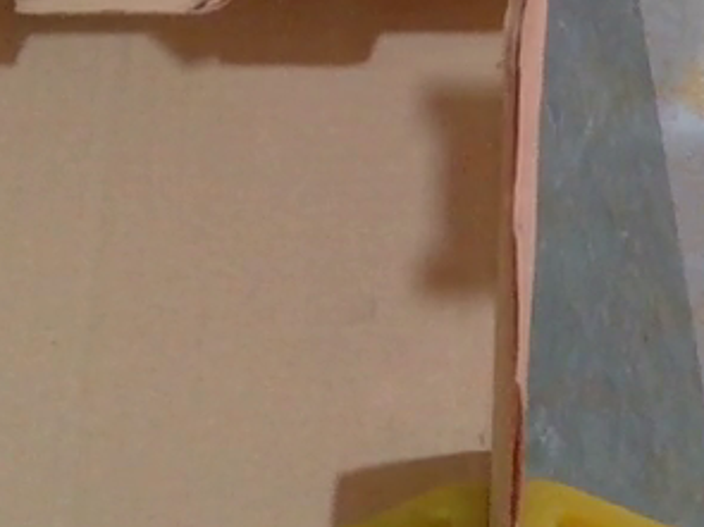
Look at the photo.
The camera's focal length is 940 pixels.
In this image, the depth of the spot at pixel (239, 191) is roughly 11.6 cm.
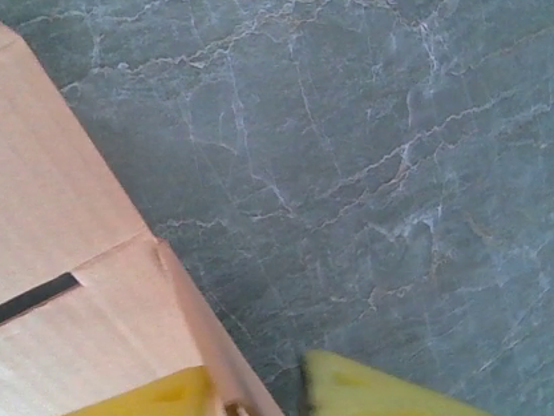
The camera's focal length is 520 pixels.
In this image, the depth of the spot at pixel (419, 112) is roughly 19.6 cm.
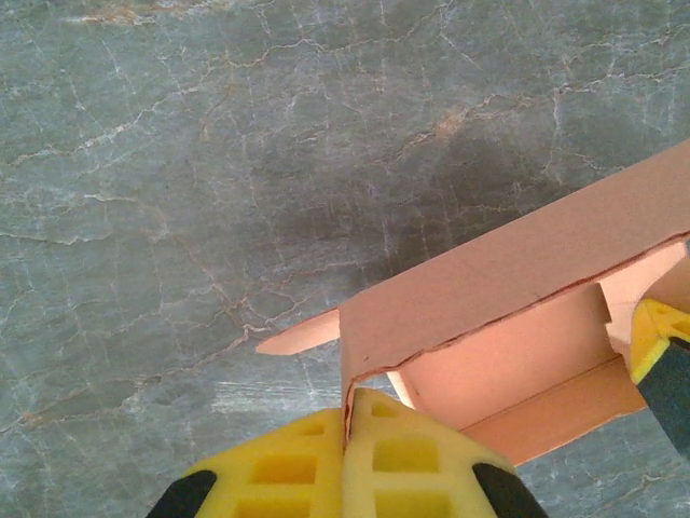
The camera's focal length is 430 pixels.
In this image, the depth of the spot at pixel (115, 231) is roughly 21.2 cm.
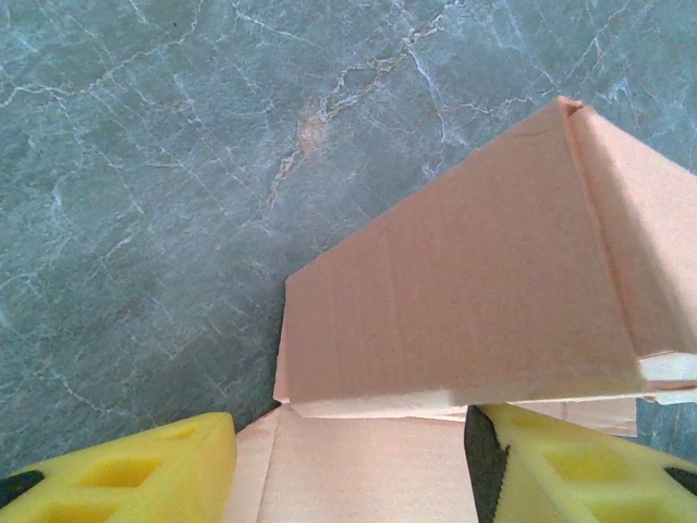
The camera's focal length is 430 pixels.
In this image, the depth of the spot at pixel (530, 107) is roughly 21.1 cm.
